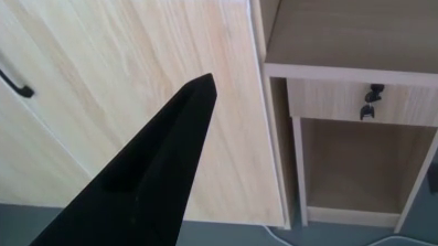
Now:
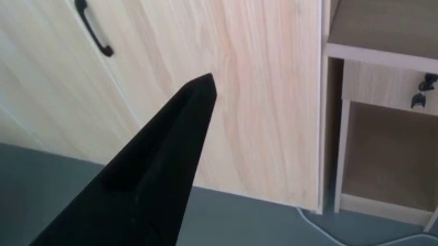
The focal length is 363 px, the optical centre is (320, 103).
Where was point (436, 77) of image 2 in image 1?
[382, 87]
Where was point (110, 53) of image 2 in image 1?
[30, 94]
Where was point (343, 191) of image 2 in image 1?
[308, 204]
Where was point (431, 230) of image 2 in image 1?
[402, 230]
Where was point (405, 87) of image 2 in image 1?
[352, 100]
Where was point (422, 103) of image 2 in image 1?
[371, 113]
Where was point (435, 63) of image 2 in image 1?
[378, 73]
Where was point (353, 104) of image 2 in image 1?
[304, 120]
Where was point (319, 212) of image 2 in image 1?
[287, 227]
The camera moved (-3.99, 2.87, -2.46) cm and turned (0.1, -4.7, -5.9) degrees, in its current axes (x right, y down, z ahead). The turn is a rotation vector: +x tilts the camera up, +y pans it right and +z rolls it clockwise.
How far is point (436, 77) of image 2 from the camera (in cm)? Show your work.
In image 1: (382, 87)
Lens distortion: small
Without the rotation = (382, 87) rotated by (-0.1, 4.7, 5.9) degrees = (414, 95)
Disparity in x = 414 − 436 = -22 px
Pixels from centre = 414 − 320 = 94 px
Depth = (focal length × move right − pixels from centre × move ahead) / disparity = (363 × (-3.99) − 94 × (-2.46)) / (-22) = (-1448.37 − (-231.24)) / (-22) = -1217.13 / (-22) = 55.3 cm
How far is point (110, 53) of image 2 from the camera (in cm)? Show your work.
In image 1: (30, 94)
Lens distortion: small
Without the rotation = (30, 94) rotated by (-0.1, 4.7, 5.9) degrees = (78, 69)
Disparity in x = 78 − 110 = -32 px
Pixels from centre = 78 − 320 = -242 px
Depth = (focal length × move right − pixels from centre × move ahead) / disparity = (363 × (-3.99) − (-242) × (-2.46)) / (-32) = (-1448.37 − 595.32) / (-32) = -2043.69 / (-32) = 63.9 cm
